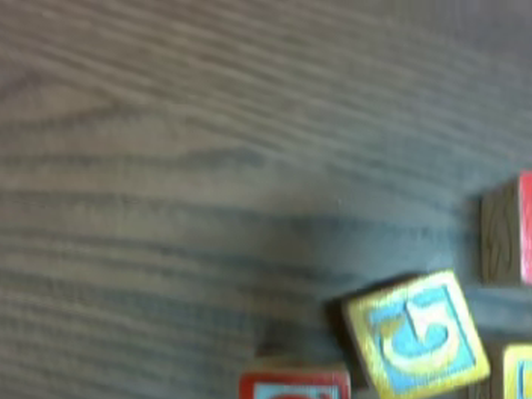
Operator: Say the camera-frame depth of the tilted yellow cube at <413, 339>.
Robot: Roughly 5.0 in from the viewpoint.
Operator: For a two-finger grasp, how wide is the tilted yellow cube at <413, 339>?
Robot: I'd put it at 1.2 in.
